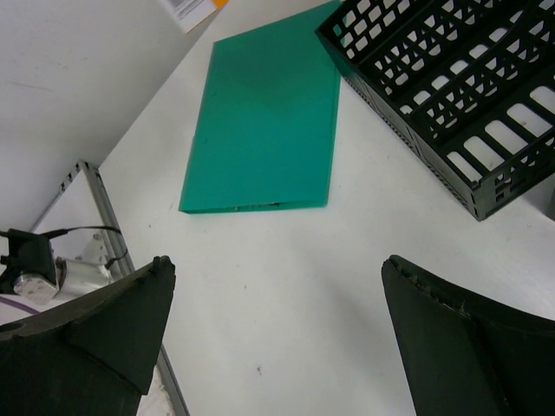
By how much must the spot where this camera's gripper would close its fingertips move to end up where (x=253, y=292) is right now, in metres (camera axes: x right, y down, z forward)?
(-0.033, 0.078, 0.271)

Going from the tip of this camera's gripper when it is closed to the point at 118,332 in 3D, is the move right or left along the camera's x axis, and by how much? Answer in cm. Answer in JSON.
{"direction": "left", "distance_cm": 4.5}

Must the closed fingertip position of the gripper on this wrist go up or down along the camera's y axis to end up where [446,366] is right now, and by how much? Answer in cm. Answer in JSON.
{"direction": "down", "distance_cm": 1.9}

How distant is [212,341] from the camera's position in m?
0.43

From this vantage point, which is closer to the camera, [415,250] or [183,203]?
[415,250]

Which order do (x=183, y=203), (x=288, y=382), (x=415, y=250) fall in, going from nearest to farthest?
(x=415, y=250) < (x=288, y=382) < (x=183, y=203)

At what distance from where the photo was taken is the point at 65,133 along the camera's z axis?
73.3 centimetres

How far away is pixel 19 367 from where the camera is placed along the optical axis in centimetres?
6.1

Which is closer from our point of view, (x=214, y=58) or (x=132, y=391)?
(x=132, y=391)

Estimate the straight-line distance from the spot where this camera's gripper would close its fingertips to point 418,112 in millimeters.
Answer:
207

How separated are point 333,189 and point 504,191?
6.91 inches

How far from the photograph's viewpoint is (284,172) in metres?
0.44

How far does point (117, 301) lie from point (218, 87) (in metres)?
0.52

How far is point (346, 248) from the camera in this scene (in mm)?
372

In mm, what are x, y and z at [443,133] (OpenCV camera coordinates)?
(163, -78, 342)

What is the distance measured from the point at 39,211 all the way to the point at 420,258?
87.2 cm

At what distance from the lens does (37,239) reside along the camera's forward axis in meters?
0.49

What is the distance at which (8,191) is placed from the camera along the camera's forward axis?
0.75 m

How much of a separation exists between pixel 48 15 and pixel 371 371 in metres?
0.75

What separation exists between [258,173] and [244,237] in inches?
3.47

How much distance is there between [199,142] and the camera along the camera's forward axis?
21.18 inches

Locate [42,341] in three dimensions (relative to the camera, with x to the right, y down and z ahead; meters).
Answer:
(-0.047, 0.026, 0.067)

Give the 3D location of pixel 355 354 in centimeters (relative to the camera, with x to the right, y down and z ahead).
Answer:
(7.3, 14.2, 33.3)

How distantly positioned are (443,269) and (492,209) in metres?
0.07

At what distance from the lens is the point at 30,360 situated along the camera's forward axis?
0.06 m

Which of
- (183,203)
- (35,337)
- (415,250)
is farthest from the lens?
(183,203)

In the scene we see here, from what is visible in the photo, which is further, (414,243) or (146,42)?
(146,42)
